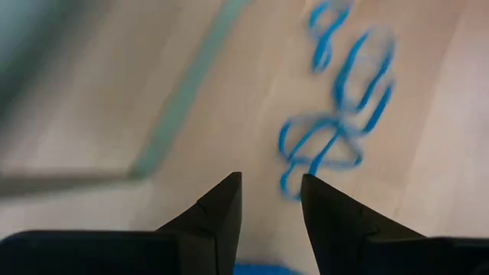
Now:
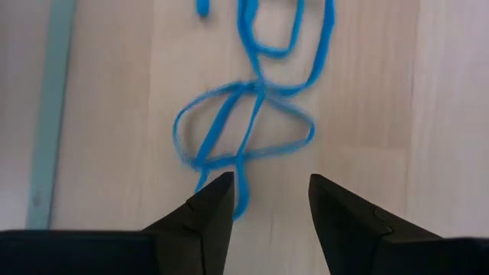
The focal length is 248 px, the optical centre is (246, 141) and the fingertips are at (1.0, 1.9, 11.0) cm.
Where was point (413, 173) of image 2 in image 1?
[401, 206]
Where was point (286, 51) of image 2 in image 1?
[357, 108]
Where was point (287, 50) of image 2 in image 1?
[357, 108]
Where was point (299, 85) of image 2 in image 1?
[358, 130]
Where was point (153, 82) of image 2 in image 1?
[268, 98]
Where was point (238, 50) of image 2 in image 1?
[327, 97]
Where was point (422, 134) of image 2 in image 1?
[411, 185]
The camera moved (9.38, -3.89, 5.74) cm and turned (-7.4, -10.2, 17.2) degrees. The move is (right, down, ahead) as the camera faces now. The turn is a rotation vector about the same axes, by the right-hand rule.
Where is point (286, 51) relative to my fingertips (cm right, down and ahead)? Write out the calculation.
In image 1: (357, 108)
Lens distortion: small
With the camera's turn undone = (357, 108) rotated by (7.4, 10.2, -17.2) degrees = (397, 26)
Parallax in x = 397 - 286 = 111 px
Pixels from centre = 397 - 246 = 151 px
Depth = (focal length × move right - pixels from centre × move ahead) / parallax = (248 × 9.38 - 151 × 5.74) / 111 = (2326.24 - 866.74) / 111 = 1459.5 / 111 = 13.1 cm
Right of the camera = (x - centre x) × depth / focal length = (286 - 246) × 13.1 / 248 = 2.1 cm
Down from the camera = (y - centre y) × depth / focal length = (51 - 141) × 13.1 / 248 = -4.8 cm
From the fingertips = (right, down, depth) - fingertips = (2.1, -4.8, 13.1) - (1.0, 1.9, 11.0) = (1.1, -6.7, 2.1) cm
Between the fingers? no
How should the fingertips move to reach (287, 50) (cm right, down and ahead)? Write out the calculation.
In image 1: (357, 108)
Lens distortion: small
With the camera's turn undone = (357, 108) rotated by (7.4, 10.2, -17.2) degrees = (397, 26)
Parallax in x = 397 - 287 = 110 px
Pixels from centre = 397 - 246 = 151 px
Depth = (focal length × move right - pixels from centre × move ahead) / parallax = (248 × 9.38 - 151 × 5.74) / 110 = (2326.24 - 866.74) / 110 = 1459.5 / 110 = 13.3 cm
Right of the camera = (x - centre x) × depth / focal length = (287 - 246) × 13.3 / 248 = 2.2 cm
Down from the camera = (y - centre y) × depth / focal length = (50 - 141) × 13.3 / 248 = -4.9 cm
From the fingertips = (right, down, depth) - fingertips = (2.2, -4.9, 13.3) - (1.0, 1.9, 11.0) = (1.2, -6.8, 2.3) cm
Between the fingers? no
